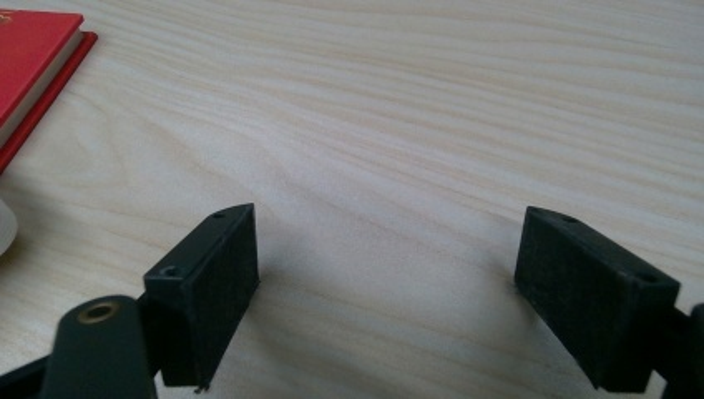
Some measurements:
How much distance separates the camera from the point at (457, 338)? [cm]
9.4 centimetres.
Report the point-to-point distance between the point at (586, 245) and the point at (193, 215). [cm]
10.4 centimetres.
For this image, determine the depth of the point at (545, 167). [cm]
12.2 centimetres.
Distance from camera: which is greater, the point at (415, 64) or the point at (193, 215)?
The point at (415, 64).
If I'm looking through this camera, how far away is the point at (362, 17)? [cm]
16.3 centimetres.
